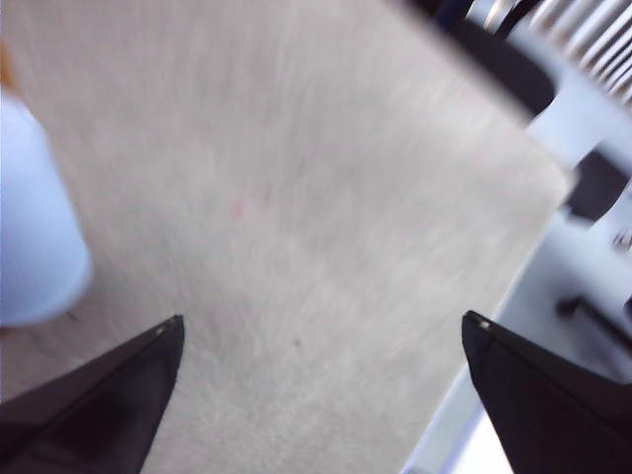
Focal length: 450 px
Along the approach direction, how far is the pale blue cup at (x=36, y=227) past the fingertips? About 10.8 cm.
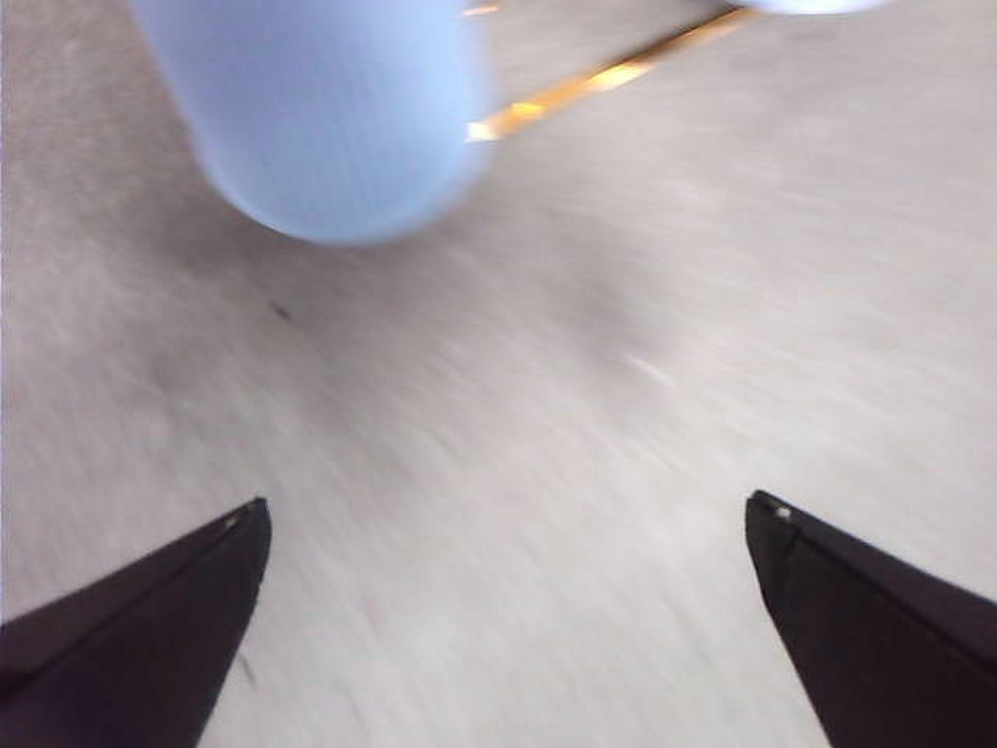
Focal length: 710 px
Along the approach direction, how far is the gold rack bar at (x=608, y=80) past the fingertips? About 17.8 cm.
